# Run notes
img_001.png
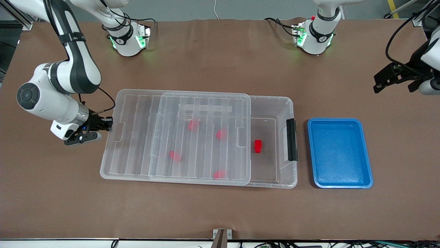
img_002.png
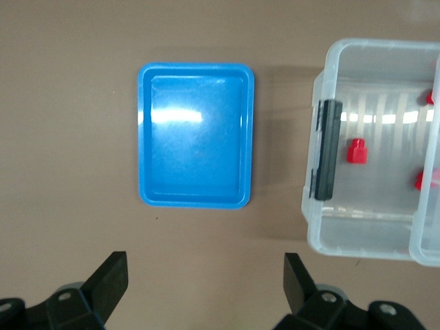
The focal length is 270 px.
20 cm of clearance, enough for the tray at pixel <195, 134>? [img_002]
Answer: No.
